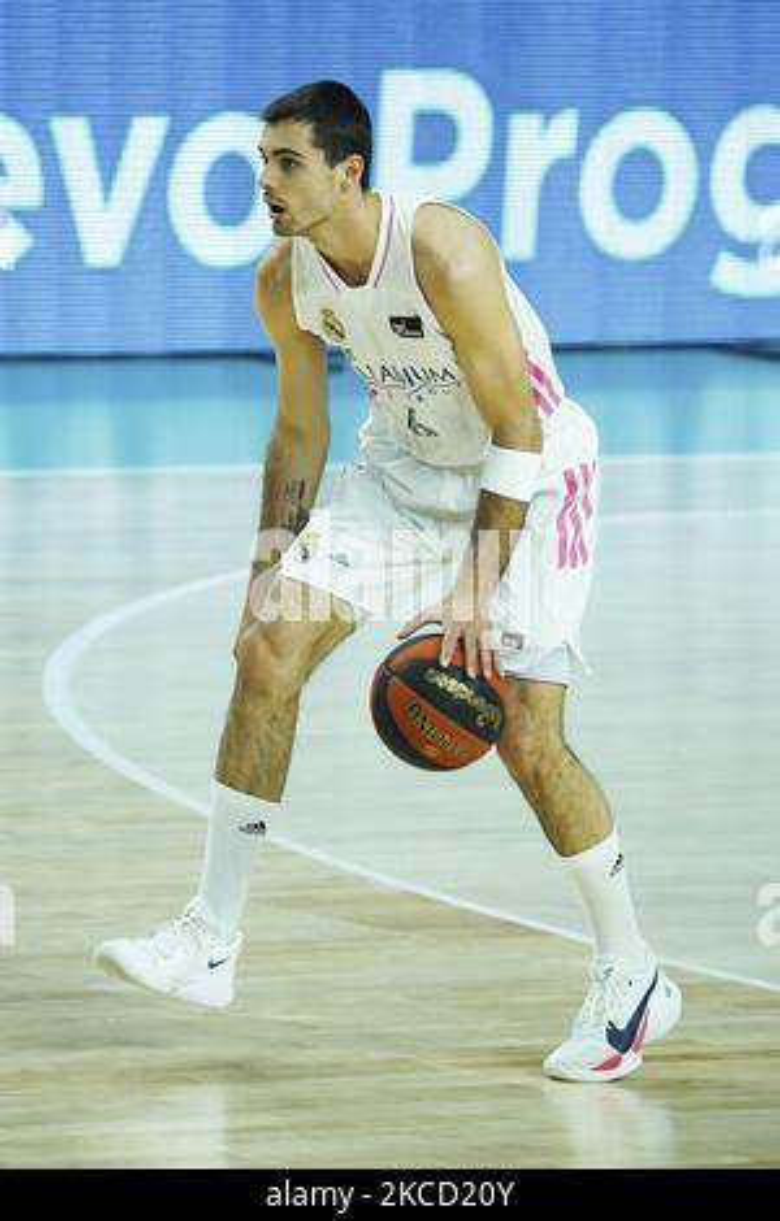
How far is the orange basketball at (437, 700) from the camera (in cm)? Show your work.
Endpoints: (434, 628), (434, 772)
Real size ~ 24.7 cm
Apparent size = 772 - 628 = 144 px
Focal length ~ 6340 px
Distance = focal length * real size / apparent size = 6340 * 24.7 / 144 = 1087.5 cm
